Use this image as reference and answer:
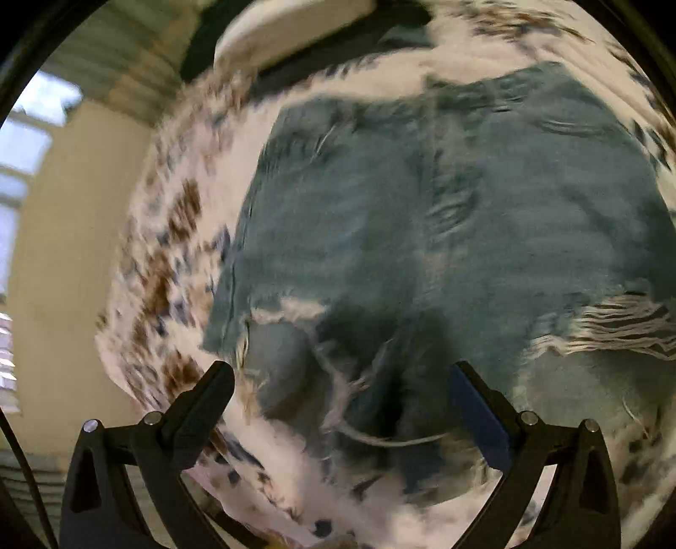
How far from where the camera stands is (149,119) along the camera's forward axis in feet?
2.861

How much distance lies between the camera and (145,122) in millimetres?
863

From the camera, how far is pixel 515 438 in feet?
0.193
